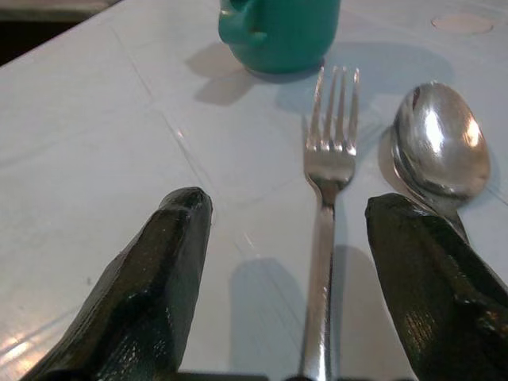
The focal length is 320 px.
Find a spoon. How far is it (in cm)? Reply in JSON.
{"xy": [441, 152], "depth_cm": 13.0}
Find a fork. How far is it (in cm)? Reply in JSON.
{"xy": [328, 205], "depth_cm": 13.5}
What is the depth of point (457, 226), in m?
0.12
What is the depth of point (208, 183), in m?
0.15
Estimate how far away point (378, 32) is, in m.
0.27
